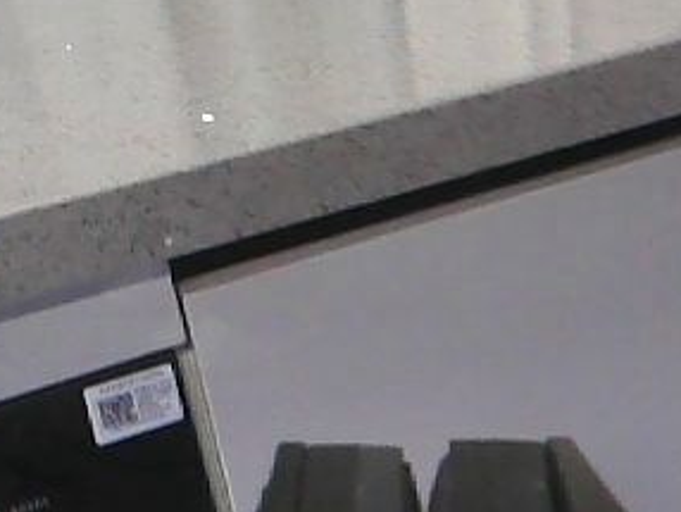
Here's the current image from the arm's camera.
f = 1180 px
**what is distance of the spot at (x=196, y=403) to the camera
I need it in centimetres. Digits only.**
55.7

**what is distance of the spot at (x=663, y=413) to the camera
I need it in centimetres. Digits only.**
64.7

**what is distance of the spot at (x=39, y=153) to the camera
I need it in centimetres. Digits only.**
53.8

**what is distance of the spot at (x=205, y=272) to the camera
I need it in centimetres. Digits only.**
53.4

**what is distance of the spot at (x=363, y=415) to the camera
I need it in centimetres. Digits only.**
58.3

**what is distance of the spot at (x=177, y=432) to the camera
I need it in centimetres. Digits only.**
55.7

